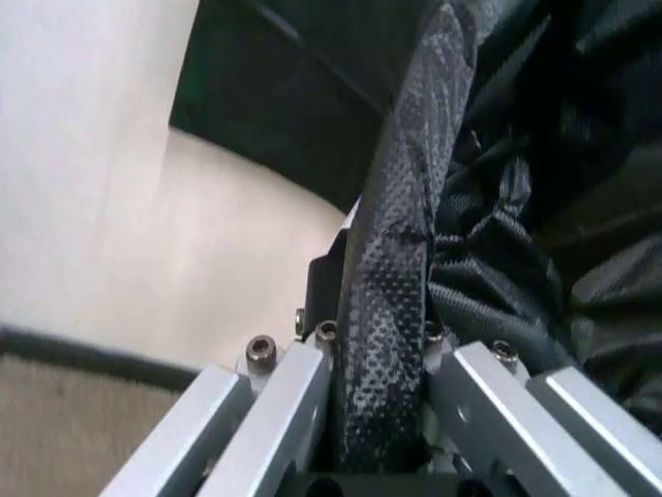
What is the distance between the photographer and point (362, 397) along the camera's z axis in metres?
0.082

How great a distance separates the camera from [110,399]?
0.560 meters

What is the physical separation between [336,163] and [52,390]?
514 mm

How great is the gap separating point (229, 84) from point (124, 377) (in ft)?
1.508

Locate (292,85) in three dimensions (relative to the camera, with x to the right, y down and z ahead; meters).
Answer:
(-0.037, -0.130, 0.348)

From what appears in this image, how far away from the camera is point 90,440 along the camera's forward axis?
0.514 m

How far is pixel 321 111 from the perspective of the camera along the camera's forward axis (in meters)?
0.371

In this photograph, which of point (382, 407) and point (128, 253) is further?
point (128, 253)

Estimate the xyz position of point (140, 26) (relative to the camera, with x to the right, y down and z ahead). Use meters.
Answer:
(-0.182, -0.164, 0.322)

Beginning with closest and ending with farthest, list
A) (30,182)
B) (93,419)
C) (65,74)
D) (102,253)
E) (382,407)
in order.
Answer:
1. (382,407)
2. (65,74)
3. (30,182)
4. (102,253)
5. (93,419)

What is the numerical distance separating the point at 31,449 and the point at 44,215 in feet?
0.851

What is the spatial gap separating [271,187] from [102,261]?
0.245m

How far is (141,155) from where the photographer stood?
39.0cm

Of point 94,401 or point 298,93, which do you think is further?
point 94,401

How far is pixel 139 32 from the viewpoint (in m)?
0.324

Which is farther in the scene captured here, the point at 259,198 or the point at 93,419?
the point at 93,419

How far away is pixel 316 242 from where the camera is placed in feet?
1.671

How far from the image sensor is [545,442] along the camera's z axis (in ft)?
0.194

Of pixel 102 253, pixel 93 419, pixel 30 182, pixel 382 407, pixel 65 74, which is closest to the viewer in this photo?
pixel 382 407

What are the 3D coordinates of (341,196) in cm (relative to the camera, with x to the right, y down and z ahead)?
(1.8, -5.5, 44.4)

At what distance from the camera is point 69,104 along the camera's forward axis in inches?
13.62

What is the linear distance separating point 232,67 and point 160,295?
11.99 inches

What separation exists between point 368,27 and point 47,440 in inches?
23.70
